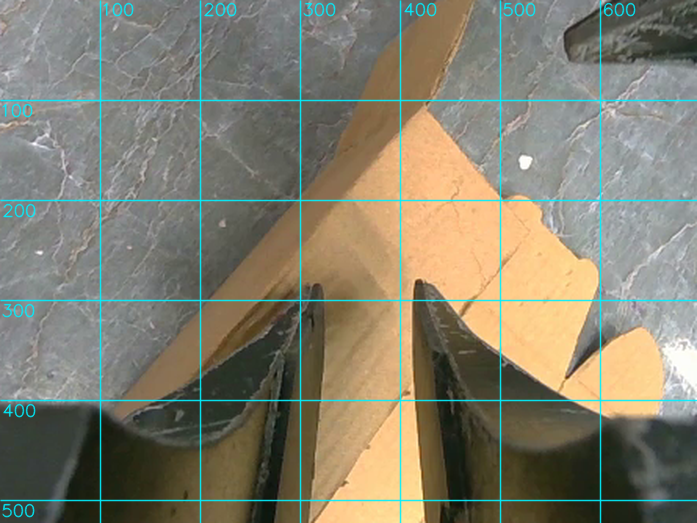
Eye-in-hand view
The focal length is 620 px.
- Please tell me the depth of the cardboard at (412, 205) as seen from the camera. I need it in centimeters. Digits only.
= 16.3
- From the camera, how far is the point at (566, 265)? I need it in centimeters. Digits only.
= 27.1
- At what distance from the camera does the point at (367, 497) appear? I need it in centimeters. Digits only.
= 24.2
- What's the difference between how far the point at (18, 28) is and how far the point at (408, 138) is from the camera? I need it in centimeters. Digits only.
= 5.6
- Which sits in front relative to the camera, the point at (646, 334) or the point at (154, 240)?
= point at (154, 240)
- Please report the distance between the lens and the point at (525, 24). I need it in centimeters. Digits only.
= 27.7
